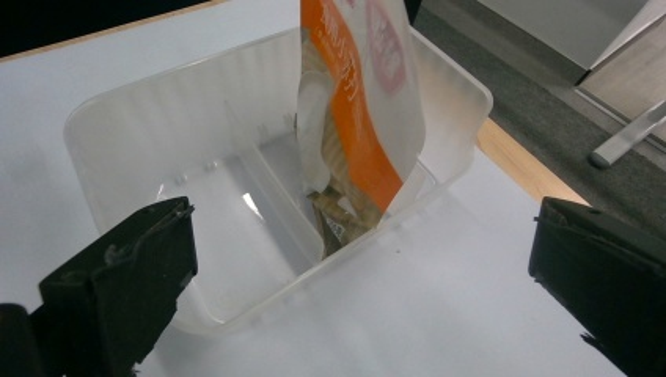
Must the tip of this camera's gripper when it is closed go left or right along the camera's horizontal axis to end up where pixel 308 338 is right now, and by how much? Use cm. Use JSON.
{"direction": "left", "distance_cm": 2.4}

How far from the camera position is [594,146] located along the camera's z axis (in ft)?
3.93

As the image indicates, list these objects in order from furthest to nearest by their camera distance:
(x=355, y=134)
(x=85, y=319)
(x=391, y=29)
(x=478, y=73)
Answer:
(x=478, y=73), (x=355, y=134), (x=391, y=29), (x=85, y=319)

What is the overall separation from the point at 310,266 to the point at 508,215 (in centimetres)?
16.7

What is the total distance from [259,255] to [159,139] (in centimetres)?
10.7

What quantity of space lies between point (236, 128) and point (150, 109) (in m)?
0.06

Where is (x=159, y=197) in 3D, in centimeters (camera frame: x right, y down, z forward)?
(-13.3, 0.7, 26.2)

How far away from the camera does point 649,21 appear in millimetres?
1433

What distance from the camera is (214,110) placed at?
9.73 inches

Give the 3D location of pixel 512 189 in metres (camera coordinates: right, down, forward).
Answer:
(0.155, 0.001, 0.293)

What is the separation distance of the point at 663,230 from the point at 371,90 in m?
1.36

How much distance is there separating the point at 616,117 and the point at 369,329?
1.53 metres

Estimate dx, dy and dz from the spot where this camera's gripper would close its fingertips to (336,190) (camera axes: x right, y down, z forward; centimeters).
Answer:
(-0.6, -0.5, 10.2)

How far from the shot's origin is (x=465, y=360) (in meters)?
0.22

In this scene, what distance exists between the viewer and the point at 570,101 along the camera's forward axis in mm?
1309

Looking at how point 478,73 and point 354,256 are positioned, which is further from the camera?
point 478,73

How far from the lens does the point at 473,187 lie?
291 mm

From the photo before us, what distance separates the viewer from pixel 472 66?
1.37m

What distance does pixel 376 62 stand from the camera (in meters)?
0.13

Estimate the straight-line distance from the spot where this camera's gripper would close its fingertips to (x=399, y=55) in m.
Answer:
0.06

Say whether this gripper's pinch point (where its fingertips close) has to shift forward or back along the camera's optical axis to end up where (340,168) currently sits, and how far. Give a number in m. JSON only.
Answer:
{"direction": "forward", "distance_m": 0.069}

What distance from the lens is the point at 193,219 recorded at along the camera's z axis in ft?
0.83

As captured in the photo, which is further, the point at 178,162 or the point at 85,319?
the point at 178,162

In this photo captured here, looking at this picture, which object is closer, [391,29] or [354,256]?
[391,29]

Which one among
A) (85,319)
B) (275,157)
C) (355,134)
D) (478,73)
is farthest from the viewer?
(478,73)

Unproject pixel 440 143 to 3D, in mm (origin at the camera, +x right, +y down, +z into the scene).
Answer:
(87, -35, 273)

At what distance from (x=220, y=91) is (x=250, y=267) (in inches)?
4.93
